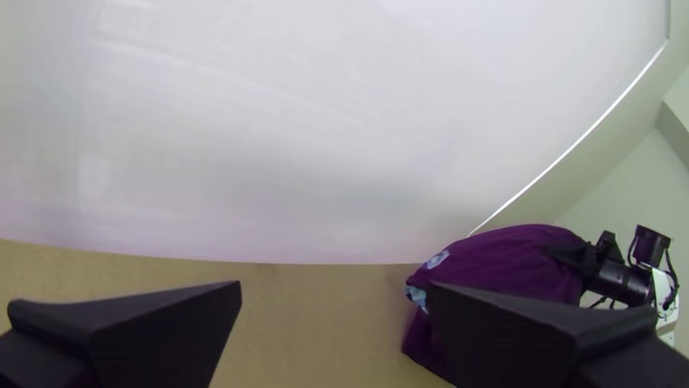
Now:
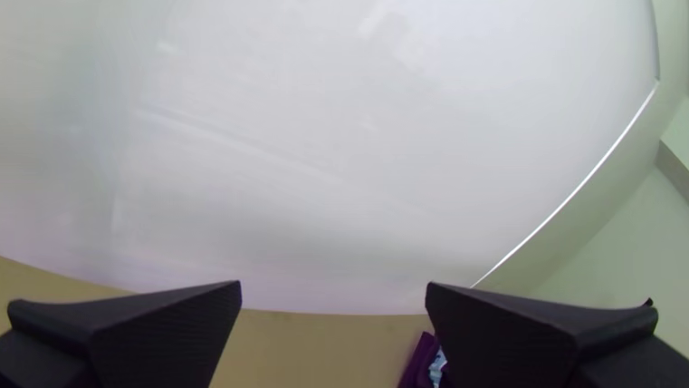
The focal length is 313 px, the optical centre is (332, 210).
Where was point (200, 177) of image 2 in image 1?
[169, 110]
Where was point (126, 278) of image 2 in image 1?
[96, 238]
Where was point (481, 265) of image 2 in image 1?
[478, 213]
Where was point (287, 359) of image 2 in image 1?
[278, 320]
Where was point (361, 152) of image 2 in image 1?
[360, 77]
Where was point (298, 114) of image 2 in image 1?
[285, 29]
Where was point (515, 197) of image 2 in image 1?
[522, 140]
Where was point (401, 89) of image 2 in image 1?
[407, 5]
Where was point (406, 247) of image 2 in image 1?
[405, 190]
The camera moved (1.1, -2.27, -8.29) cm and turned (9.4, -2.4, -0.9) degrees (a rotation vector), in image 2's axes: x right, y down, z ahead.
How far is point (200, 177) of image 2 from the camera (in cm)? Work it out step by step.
In image 1: (169, 110)
Lens distortion: too large to triangulate
Depth by eye ≈ 47.9 cm
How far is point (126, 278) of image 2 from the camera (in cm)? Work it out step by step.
In image 1: (96, 238)
Lens distortion: too large to triangulate
Depth by eye ≈ 57.3 cm
